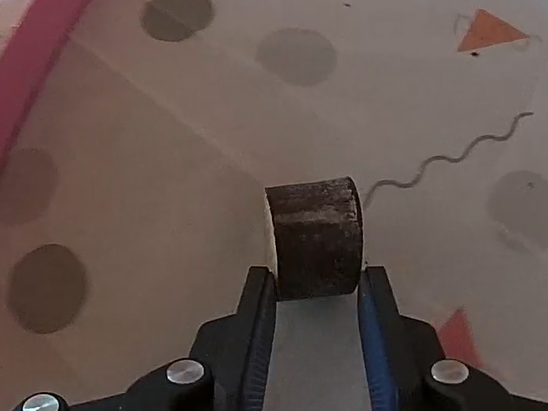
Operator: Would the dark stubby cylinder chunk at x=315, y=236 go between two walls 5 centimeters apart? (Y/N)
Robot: Y
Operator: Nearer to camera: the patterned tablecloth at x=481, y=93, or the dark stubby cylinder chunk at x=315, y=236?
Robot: Pretty sure it's the dark stubby cylinder chunk.
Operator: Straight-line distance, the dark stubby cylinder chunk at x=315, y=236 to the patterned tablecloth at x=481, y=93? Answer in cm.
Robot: Roughly 9.9 centimeters.
